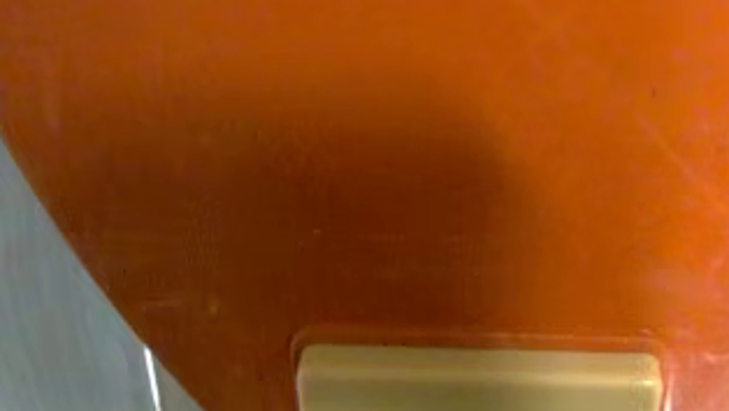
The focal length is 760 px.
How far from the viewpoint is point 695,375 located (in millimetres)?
73

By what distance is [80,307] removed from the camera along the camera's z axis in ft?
0.605

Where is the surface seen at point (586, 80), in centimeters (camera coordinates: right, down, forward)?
(1.9, -1.1, 6.2)

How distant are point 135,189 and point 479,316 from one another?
1.36 inches

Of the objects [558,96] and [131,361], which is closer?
[558,96]

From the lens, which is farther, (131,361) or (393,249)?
(131,361)

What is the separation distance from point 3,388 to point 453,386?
0.169 meters

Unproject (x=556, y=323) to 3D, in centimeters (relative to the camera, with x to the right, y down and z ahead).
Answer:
(1.9, 1.2, 7.2)

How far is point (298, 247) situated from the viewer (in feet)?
0.240

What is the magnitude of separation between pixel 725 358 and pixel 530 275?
0.92 inches

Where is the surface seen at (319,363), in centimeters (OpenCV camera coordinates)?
(-0.4, 1.5, 7.3)

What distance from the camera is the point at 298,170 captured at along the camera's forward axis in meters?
0.070

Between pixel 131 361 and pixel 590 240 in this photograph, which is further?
pixel 131 361

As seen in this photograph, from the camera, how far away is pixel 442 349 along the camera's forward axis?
2.90 inches

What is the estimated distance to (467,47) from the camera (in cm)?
6.3

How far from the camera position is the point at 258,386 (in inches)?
3.23

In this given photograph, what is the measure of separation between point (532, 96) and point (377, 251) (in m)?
0.021

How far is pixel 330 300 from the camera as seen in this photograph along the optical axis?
7.5 cm

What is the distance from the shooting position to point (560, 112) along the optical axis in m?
0.064

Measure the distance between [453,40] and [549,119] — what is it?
11 millimetres

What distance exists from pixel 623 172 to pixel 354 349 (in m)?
0.031
